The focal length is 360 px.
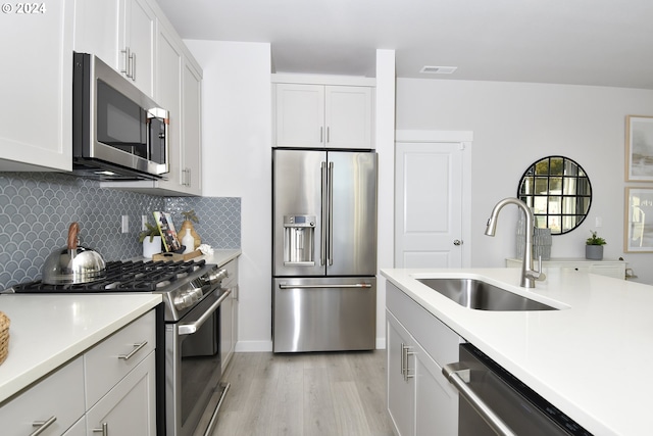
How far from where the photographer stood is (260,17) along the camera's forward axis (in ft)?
9.14

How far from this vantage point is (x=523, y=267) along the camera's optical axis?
153 cm

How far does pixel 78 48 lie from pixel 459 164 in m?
3.61

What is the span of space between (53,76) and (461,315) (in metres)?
1.56

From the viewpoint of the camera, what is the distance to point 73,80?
52.9 inches

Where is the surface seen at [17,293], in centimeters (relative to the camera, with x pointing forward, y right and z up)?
(139, -119, -29)

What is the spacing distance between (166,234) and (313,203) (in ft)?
3.81

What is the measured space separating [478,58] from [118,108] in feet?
10.6

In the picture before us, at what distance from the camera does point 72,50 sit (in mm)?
1344

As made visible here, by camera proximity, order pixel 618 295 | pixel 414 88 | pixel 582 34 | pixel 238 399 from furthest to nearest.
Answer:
pixel 414 88, pixel 582 34, pixel 238 399, pixel 618 295

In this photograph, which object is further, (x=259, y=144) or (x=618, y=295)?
(x=259, y=144)

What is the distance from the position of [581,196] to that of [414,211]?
1.98m

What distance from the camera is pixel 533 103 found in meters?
4.11

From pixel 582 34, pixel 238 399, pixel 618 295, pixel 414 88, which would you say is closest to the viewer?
pixel 618 295

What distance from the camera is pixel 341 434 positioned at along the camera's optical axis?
6.55 ft

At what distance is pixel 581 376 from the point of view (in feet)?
2.21

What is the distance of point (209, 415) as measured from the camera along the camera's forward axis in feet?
6.43

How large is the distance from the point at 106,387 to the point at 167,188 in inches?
61.1

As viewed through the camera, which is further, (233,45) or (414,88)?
(414,88)

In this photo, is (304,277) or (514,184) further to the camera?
(514,184)

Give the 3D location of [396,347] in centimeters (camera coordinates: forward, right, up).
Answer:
(181, 35, -65)

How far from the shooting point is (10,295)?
136 cm

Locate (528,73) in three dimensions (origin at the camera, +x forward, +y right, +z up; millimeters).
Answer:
(3818, 2138, 1537)
